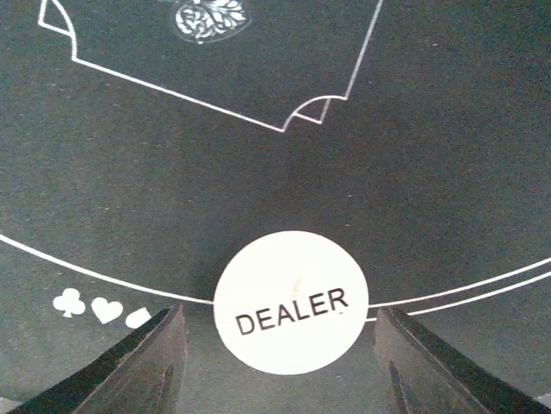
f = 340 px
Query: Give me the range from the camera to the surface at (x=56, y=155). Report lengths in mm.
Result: 92mm from the camera.
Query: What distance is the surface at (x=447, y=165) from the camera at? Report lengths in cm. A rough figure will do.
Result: Approximately 10cm.
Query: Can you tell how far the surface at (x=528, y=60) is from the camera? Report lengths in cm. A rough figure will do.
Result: It's 10cm away.
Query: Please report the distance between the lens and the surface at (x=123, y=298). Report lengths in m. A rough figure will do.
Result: The surface at (x=123, y=298) sits about 0.10m away.
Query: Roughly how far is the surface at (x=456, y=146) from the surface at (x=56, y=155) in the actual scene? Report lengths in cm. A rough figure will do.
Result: ~11cm
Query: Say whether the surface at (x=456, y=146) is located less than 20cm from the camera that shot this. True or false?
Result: True.
